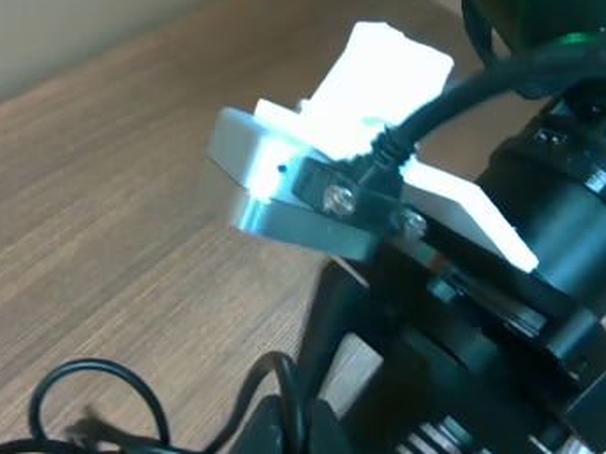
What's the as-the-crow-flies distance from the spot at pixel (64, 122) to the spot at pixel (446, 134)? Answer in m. Approximately 0.422 meters.
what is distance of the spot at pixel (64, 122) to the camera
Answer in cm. Approximately 54.5 centimeters.
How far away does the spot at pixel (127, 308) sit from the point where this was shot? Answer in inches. Approximately 17.6 inches.
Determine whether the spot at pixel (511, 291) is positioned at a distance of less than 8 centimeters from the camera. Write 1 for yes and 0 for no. 0
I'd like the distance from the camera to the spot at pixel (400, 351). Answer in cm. Approximately 15.1 centimeters.
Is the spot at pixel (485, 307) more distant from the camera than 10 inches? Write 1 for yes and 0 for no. 0
